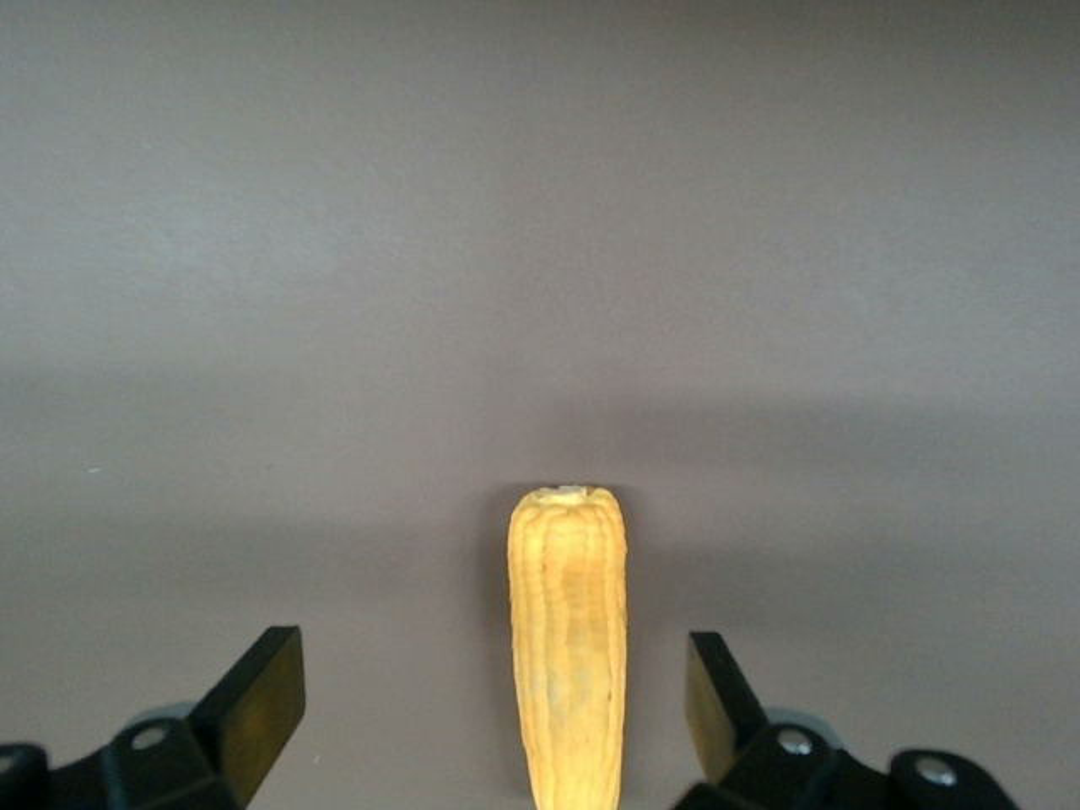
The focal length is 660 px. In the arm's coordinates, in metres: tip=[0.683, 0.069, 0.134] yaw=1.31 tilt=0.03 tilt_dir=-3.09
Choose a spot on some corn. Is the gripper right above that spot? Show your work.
Corn: pixel (567, 535)
Spot straight below the gripper: (517, 536)
Gap right in the picture ≈ 0.020 m
Gap up in the picture ≈ 0.002 m
Picture right, in the arm's axes = (cos(yaw), sin(yaw)) = (cos(1.31), sin(1.31)) = (0.258, 0.966)
Picture up, in the arm's axes = (-sin(yaw), cos(yaw)) = (-0.966, 0.258)
Move = gap right · picture right + gap up · picture up = 0.020 · (0.258, 0.966) + 0.002 · (-0.966, 0.258) = (0.003, 0.020) m
New position = tip + move = (0.683, 0.069) + (0.003, 0.020) = (0.686, 0.089) m
Length of the move = √(0.003² + 0.020²) = 0.02022 m
Lined up (within 0.02 m)? 0.02022 ≥ 0.02, so no
